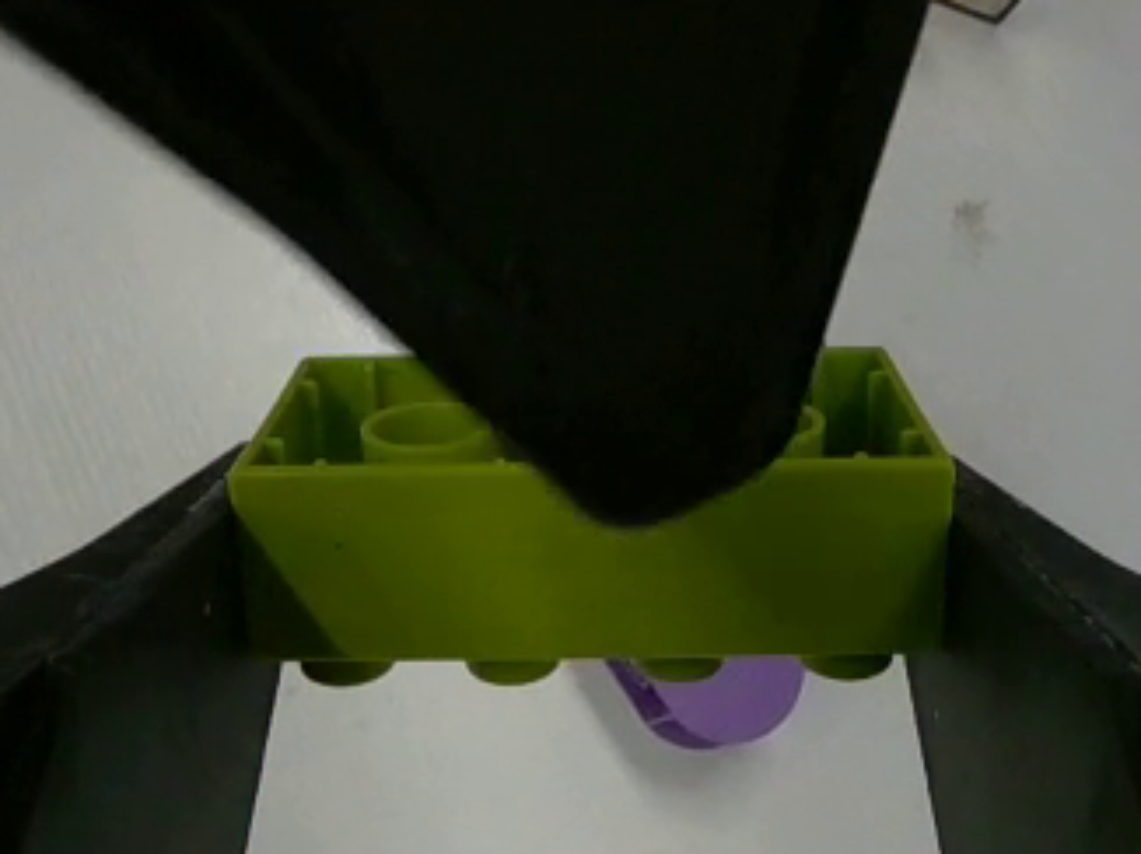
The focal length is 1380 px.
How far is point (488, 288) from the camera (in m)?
0.067
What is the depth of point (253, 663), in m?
0.129
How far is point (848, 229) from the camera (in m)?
0.068
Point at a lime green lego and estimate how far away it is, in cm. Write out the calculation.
Pixel: (404, 533)
Opposite edges: (240, 520), (950, 513)
Size in pixels = √((950 − 240)² + (520 − 513)²) = 710 px
Physical size ≈ 6.4 cm
Depth = focal length × physical size / size in pixels = 1380 × 6.4 / 710 = 12.4 cm
